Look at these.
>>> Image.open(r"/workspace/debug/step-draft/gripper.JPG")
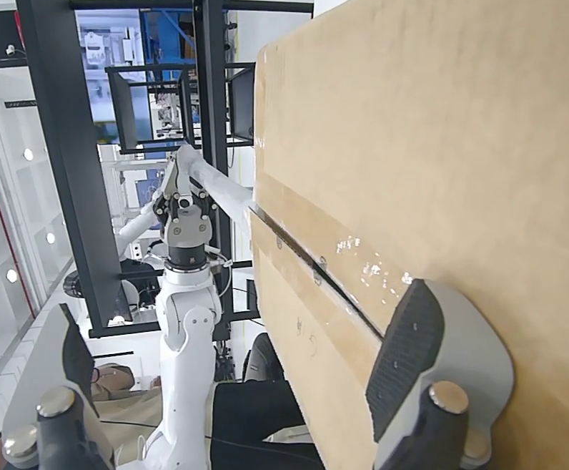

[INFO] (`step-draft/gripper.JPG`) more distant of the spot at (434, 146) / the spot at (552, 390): The spot at (434, 146).
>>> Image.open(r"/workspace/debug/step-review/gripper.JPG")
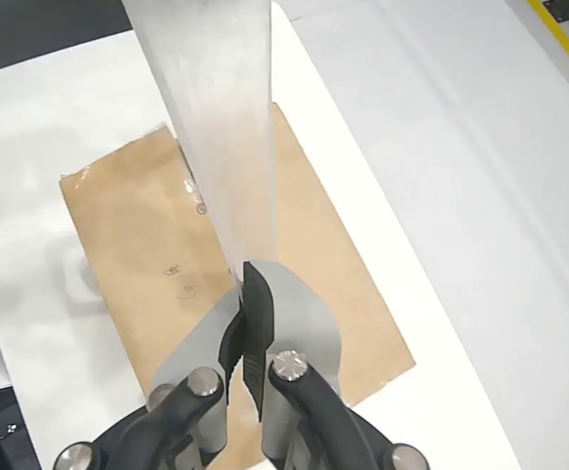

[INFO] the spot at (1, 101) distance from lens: 498 millimeters.
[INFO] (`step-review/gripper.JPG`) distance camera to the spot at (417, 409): 470 millimeters.
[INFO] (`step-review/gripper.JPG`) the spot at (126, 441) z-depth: 64 millimeters.
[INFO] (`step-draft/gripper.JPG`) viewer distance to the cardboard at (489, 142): 82 millimeters.
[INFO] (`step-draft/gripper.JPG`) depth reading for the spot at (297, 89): 197 millimeters.
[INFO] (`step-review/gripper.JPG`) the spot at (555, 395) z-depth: 1184 millimeters.
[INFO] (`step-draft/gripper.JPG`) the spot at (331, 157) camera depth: 164 millimeters.
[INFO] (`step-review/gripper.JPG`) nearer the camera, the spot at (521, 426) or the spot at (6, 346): The spot at (6, 346).
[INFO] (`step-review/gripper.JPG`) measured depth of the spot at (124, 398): 402 millimeters.
